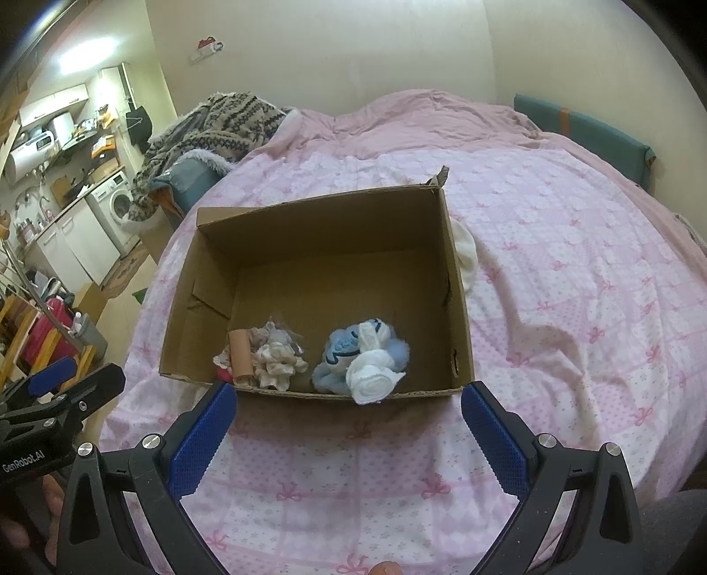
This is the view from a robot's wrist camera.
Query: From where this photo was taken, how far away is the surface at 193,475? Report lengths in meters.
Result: 0.063
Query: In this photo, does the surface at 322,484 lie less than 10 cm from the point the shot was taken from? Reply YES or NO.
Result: NO.
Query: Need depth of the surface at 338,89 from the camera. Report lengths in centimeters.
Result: 120.6
